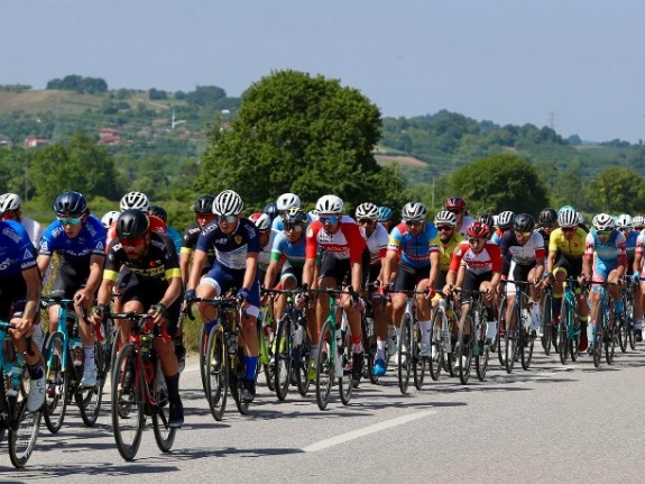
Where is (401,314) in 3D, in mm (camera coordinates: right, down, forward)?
(860, 799, 15868)

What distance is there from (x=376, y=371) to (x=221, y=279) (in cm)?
316

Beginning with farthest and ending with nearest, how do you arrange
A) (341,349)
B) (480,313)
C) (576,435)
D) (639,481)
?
1. (480,313)
2. (341,349)
3. (576,435)
4. (639,481)

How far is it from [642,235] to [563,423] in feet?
35.1

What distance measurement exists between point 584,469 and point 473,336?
6564 mm

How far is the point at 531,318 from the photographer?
18088mm

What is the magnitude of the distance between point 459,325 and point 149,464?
683 centimetres

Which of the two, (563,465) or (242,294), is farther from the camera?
(242,294)

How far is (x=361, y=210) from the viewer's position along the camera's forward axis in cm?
1618

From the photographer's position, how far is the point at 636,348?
71.5 ft

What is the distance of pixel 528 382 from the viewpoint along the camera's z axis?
16.2m

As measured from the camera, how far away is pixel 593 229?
20.4 m

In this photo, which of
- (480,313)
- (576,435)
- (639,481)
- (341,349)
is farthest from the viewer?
(480,313)

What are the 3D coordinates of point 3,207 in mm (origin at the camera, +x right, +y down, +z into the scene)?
(-2835, -309, 12923)

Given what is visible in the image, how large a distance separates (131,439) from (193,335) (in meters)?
10.4

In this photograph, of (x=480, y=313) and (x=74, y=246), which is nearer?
(x=74, y=246)

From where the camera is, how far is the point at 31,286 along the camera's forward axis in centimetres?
959

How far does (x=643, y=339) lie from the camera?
22.0m

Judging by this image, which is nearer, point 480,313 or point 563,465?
point 563,465

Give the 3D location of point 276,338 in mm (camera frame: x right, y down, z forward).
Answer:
(-441, 926, 13911)

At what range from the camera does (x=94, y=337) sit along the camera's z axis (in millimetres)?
12400

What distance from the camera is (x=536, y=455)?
10.3m

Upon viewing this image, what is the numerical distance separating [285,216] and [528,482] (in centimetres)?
615
